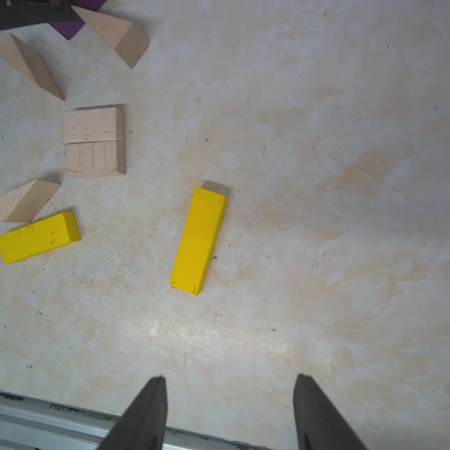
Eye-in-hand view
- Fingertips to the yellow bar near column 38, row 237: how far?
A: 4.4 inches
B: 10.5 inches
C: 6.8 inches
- B
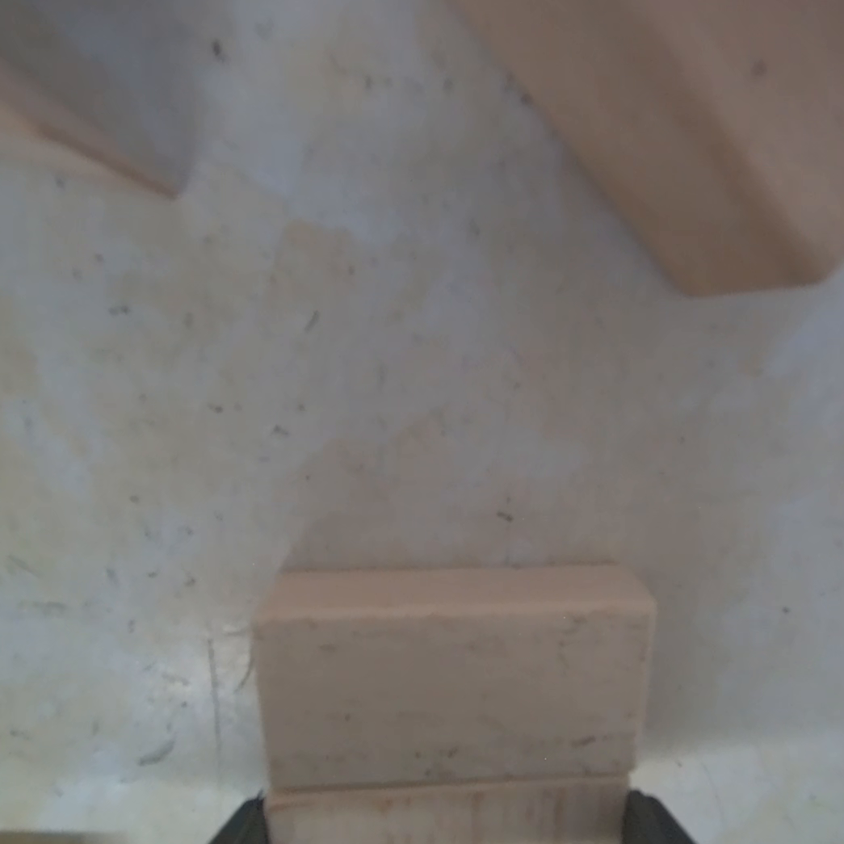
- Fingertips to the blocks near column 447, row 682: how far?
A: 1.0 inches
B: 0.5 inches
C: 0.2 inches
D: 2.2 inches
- A
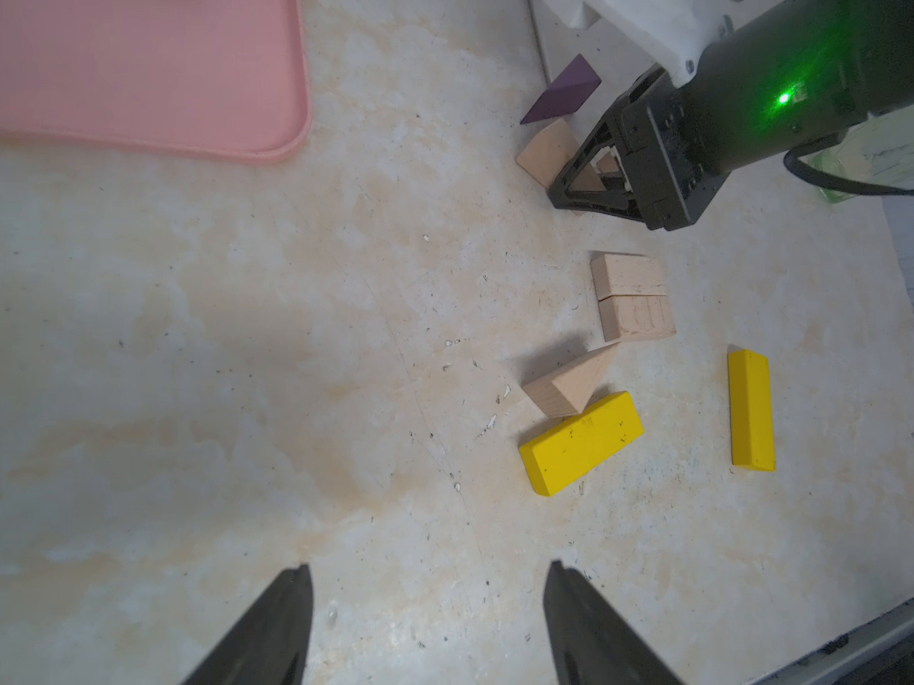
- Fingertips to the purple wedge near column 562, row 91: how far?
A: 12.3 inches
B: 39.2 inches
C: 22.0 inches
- A
